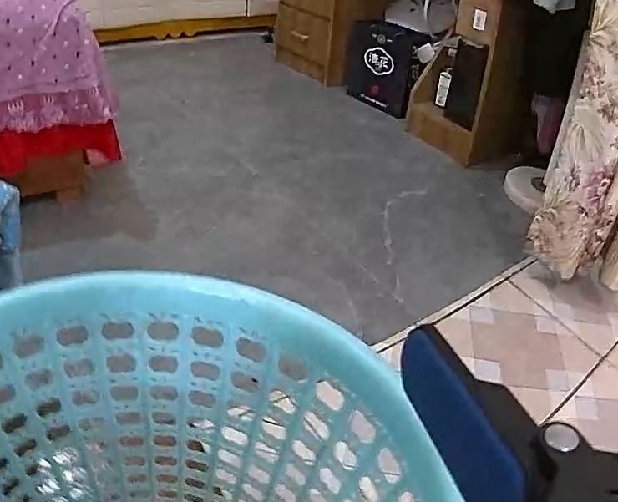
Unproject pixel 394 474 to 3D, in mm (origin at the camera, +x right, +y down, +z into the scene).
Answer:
(42, 98, 211)

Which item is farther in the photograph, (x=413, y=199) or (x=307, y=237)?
(x=413, y=199)

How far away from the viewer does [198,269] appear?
1032 millimetres

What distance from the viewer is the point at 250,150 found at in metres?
1.48

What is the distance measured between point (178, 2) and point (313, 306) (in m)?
2.00

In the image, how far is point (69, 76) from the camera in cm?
90.1

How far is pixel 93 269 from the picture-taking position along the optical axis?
3.200ft

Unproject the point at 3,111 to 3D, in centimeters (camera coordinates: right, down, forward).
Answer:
(-60.4, -27.2, 86.9)

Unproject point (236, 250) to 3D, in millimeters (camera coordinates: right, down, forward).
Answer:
(-155, -2, 1101)

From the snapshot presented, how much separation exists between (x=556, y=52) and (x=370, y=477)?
1.52 meters

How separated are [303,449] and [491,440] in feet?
0.67

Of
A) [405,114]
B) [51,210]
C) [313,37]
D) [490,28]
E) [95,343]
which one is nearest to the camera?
[95,343]

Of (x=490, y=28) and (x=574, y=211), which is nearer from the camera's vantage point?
(x=574, y=211)

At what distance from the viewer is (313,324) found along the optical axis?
23.5 centimetres

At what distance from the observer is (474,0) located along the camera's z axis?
134.2 cm

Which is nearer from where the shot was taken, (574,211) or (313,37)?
(574,211)

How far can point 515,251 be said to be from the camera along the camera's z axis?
1221 mm

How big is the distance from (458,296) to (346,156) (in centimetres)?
62.5

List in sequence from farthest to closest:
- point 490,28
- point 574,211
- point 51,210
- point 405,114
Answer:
point 405,114, point 490,28, point 51,210, point 574,211

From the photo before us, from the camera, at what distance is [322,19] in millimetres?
1891

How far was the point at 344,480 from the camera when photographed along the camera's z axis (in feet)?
0.79

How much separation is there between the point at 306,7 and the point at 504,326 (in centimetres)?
153.2

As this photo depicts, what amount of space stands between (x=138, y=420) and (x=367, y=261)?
86.8 centimetres
